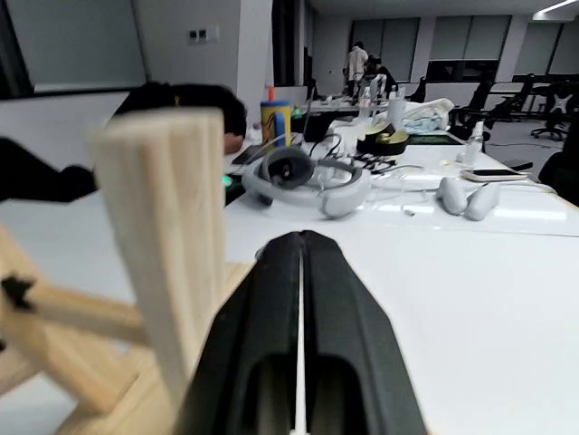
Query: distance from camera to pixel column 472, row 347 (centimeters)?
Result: approximately 28.3 centimeters
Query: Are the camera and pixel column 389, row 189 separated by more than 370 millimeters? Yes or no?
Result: yes
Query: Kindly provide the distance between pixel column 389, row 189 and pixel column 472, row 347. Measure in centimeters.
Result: approximately 49.0 centimeters
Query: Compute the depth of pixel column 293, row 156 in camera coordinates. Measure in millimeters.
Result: approximately 691 millimeters
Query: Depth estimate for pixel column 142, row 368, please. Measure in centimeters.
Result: approximately 25.0 centimeters
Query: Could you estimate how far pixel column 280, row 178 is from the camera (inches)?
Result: approximately 28.3 inches
